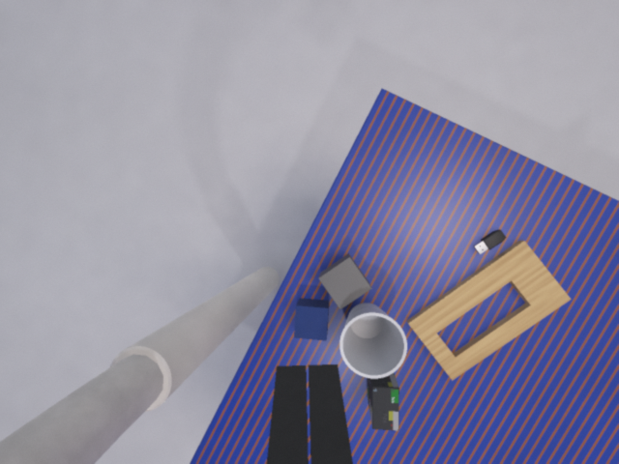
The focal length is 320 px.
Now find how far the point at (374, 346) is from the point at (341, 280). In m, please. 0.095
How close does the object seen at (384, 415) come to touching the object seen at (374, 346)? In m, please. 0.018
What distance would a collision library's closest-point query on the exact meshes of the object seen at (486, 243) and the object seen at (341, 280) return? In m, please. 0.137
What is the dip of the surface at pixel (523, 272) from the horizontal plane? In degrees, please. 0
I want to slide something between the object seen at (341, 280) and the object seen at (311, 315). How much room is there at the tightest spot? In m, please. 0.012
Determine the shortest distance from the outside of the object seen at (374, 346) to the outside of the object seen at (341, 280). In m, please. 0.011
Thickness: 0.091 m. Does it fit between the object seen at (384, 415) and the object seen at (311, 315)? Nope.
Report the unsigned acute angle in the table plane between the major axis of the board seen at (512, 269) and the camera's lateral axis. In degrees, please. 38
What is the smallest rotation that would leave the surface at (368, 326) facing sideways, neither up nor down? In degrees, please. 90
